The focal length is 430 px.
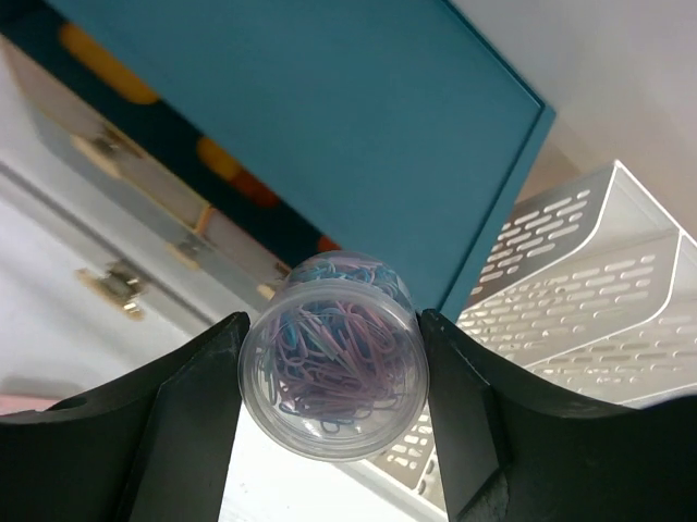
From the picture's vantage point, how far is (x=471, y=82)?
0.330 metres

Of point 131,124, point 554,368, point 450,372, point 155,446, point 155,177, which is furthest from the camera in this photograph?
point 554,368

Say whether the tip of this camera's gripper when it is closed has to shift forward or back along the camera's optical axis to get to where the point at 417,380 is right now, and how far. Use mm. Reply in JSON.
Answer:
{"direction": "back", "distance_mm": 24}

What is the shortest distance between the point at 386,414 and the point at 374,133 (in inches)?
7.79

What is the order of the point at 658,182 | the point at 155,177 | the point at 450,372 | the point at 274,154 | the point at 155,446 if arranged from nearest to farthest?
the point at 155,446 < the point at 450,372 < the point at 274,154 < the point at 155,177 < the point at 658,182

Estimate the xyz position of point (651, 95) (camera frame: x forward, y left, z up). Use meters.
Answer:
(0.316, -0.224, 0.126)

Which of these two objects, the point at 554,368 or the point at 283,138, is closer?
the point at 283,138

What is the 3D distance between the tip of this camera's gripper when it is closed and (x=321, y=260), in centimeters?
2.2

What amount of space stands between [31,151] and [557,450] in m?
0.482

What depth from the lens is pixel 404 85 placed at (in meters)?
0.298

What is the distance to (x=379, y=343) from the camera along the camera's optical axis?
123 mm

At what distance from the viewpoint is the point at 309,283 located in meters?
0.132

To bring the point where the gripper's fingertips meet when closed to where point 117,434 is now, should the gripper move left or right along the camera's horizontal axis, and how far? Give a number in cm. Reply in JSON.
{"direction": "left", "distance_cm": 3.0}

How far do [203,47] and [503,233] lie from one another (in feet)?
0.923

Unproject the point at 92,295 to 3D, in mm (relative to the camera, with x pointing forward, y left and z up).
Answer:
(386, 234, -28)

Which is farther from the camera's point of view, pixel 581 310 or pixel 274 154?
pixel 581 310

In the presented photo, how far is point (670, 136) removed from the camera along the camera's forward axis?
13.08 inches

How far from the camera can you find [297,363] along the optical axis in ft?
0.406

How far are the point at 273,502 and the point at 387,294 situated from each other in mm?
366

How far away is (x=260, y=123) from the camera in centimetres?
24.0

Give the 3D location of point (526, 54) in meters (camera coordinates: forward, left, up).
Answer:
(0.340, -0.140, 0.167)

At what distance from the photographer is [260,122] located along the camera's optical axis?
0.240 meters

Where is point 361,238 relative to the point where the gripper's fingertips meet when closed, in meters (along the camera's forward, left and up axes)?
(0.103, -0.011, 0.034)

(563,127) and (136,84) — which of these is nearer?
(136,84)

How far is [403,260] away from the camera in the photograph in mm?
262

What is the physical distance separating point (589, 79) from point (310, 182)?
244mm

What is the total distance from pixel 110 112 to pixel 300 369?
0.246 meters
